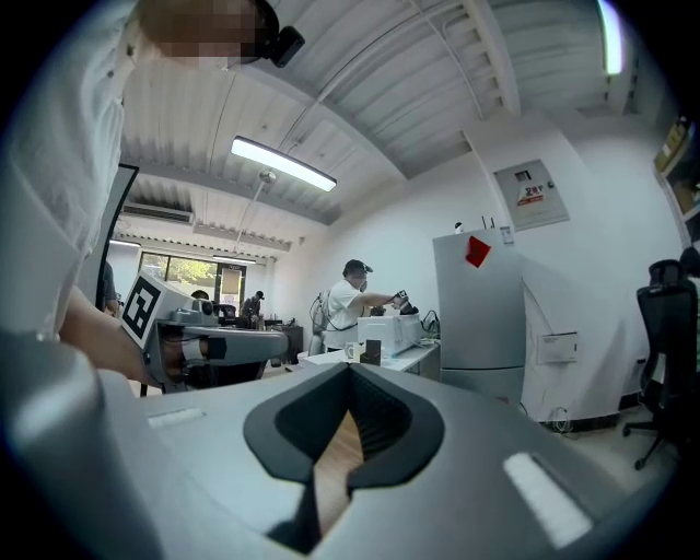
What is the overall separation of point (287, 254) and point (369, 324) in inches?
151.62

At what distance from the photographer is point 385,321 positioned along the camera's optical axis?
3.351 feet

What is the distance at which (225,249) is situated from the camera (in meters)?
4.107

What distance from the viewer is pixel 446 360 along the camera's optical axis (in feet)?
2.904

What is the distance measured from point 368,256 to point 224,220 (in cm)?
302.9

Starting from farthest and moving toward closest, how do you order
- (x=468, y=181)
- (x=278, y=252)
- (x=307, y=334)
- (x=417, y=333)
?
(x=278, y=252) → (x=307, y=334) → (x=468, y=181) → (x=417, y=333)

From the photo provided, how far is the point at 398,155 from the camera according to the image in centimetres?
178.0

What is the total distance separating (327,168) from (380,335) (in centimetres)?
213.7

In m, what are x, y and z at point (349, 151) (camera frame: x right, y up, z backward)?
(-0.034, 1.547, -1.720)

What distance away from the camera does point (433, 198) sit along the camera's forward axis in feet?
5.597

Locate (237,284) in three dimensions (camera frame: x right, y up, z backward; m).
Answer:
(-3.443, -0.186, -4.406)

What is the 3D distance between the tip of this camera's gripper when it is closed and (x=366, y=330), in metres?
1.053

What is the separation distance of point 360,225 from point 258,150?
1702 millimetres

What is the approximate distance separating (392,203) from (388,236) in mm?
478

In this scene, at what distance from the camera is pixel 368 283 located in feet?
7.467

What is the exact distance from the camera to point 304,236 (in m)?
3.774

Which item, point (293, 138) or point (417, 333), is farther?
point (293, 138)

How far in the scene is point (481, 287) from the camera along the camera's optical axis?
2.698ft

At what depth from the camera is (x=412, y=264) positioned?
184.2 cm

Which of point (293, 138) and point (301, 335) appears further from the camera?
point (301, 335)

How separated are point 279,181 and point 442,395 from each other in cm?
274.2

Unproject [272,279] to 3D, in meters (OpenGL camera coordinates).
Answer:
(-2.419, -0.021, -4.759)

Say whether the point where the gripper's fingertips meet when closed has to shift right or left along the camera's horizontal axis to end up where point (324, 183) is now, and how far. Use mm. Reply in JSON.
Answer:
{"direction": "left", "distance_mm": 312}

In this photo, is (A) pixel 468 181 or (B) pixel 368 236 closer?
(A) pixel 468 181

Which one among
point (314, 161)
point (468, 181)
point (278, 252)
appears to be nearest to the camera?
point (468, 181)

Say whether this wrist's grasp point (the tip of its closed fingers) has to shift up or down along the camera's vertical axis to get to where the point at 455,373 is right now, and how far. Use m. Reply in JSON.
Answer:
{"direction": "down", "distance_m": 0.532}

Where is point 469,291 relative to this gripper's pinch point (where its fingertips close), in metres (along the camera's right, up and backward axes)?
(0.704, -0.023, -0.754)
